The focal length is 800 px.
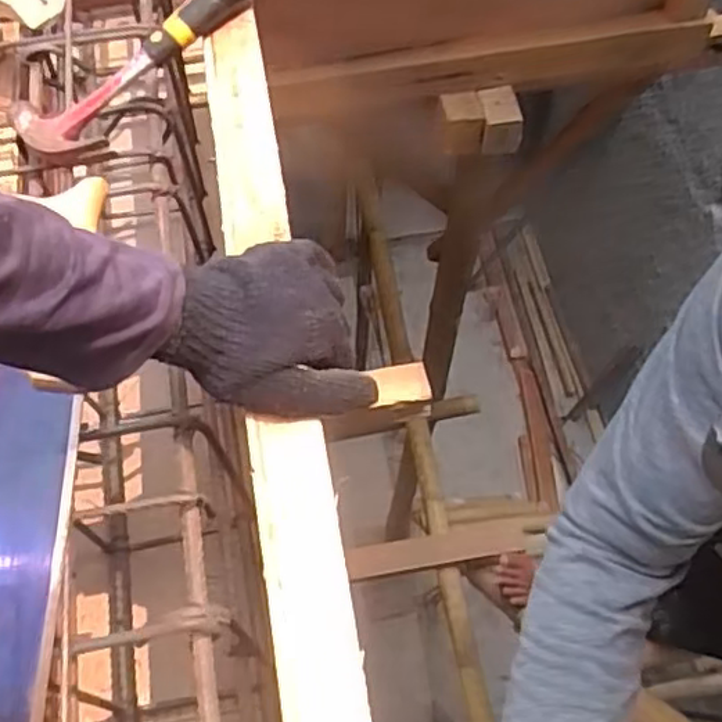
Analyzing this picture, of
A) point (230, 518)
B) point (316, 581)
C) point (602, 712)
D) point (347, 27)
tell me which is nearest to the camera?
point (316, 581)

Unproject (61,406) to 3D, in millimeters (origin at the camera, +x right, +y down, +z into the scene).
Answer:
(-197, 30, 512)

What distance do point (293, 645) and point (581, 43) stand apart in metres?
0.92

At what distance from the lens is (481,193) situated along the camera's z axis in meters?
1.63

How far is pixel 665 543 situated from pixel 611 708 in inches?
4.28

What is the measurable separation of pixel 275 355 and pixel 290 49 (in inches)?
26.11

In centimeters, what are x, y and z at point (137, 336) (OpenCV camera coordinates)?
(-12.2, -1.4, 42.6)

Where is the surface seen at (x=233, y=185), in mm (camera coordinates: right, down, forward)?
(-94, -129, 569)

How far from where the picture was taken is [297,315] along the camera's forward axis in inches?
18.66

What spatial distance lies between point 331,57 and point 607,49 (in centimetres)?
37.8

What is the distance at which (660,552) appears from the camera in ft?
1.81

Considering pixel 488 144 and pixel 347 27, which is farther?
pixel 488 144

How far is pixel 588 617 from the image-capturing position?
0.54 meters

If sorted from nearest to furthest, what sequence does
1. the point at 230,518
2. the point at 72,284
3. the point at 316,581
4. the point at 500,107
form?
the point at 72,284 → the point at 316,581 → the point at 230,518 → the point at 500,107

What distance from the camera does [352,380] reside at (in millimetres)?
477

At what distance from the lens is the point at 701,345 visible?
1.671ft

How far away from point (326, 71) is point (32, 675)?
0.82 metres

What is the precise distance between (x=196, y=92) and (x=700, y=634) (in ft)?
3.12

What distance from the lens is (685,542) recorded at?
543 millimetres

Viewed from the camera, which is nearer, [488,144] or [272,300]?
[272,300]

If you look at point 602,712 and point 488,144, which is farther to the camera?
point 488,144

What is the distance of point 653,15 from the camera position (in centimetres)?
110.3

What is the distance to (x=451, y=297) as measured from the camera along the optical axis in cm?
185.6
